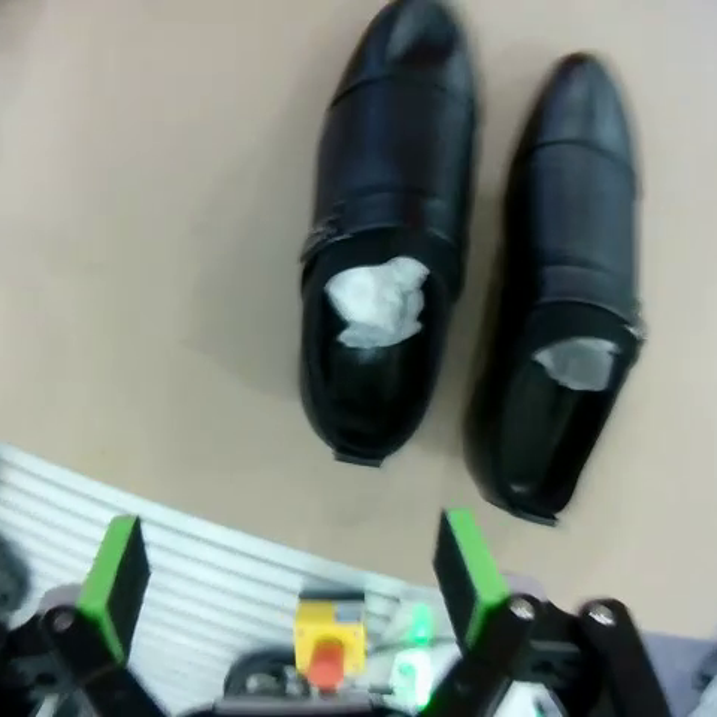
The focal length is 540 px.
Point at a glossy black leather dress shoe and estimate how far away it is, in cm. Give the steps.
Pixel: (395, 156)
Edge pixels: (314, 224), (465, 239)
Size in pixels = √((465 − 314)² + (239 − 224)²) = 152 px
Actual size ≈ 7.6 cm
Distance from the camera = focal length × actual size ÷ size in pixels = 540 × 7.6 ÷ 152 = 27.0 cm
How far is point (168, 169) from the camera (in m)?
0.331
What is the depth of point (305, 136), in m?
0.313
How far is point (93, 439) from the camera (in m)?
0.395
